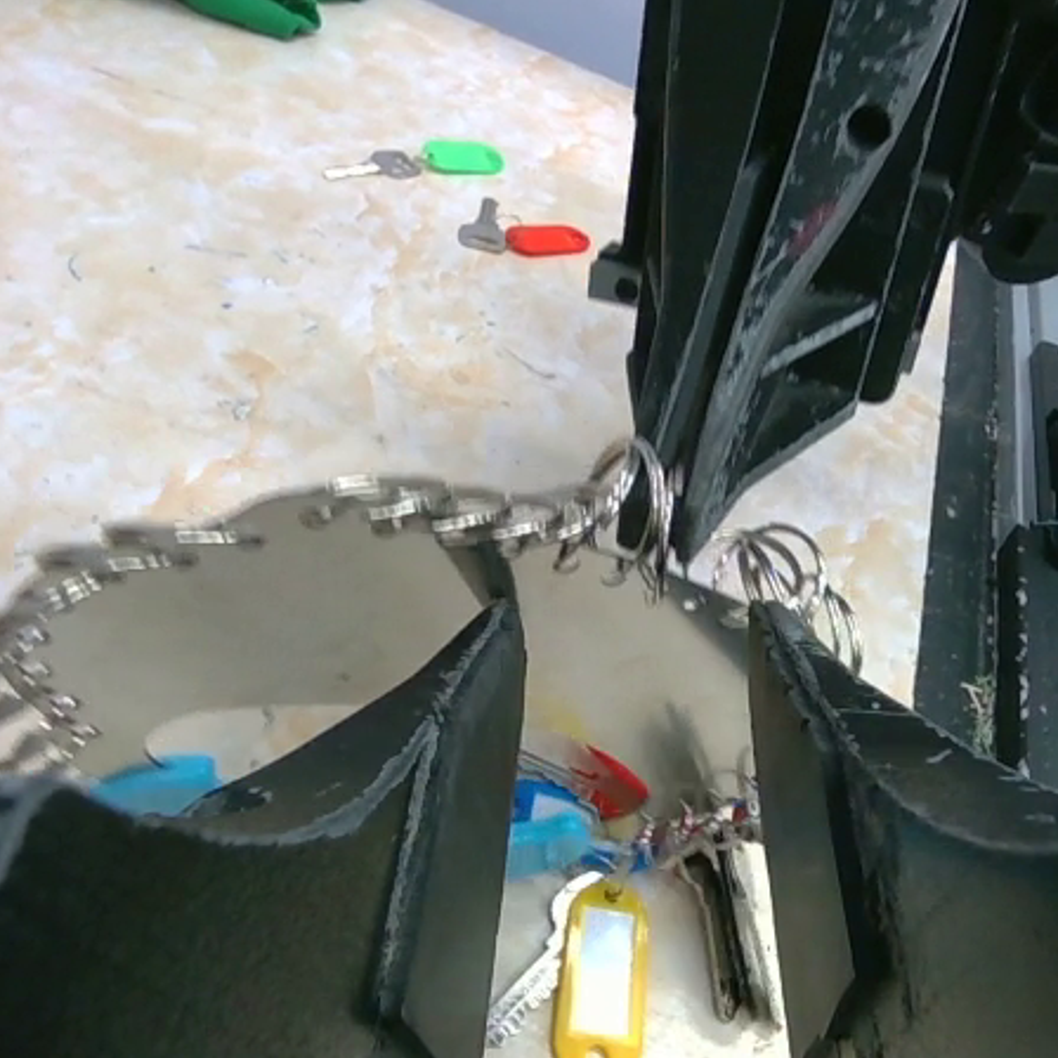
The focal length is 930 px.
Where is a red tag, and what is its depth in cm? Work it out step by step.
Pixel: (527, 239)
Opposite edges: (506, 240), (589, 240)
Size in the image = 589 − 506 = 83 px
Actual size ≈ 4.5 cm
Depth = focal length × actual size / size in the image = 930 × 4.5 / 83 = 50.4 cm
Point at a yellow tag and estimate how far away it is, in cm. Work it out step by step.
Pixel: (605, 959)
Opposite edges: (561, 973), (645, 980)
Size in the image = √((645 − 561)² + (980 − 973)²) = 84 px
Actual size ≈ 2.2 cm
Depth = focal length × actual size / size in the image = 930 × 2.2 / 84 = 24.4 cm
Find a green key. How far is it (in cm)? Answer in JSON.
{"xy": [454, 157], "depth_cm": 50.5}
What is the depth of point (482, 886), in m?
0.113
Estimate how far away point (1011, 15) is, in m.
0.174
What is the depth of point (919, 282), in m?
0.193
